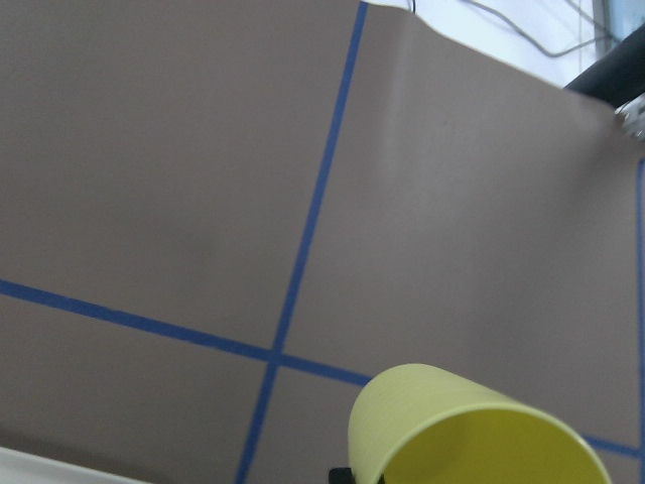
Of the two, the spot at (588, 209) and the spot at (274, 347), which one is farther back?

the spot at (588, 209)

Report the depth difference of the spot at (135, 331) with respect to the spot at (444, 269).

around -5.9 inches

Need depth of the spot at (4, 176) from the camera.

around 14.3 inches

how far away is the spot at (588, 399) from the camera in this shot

around 21.9 inches

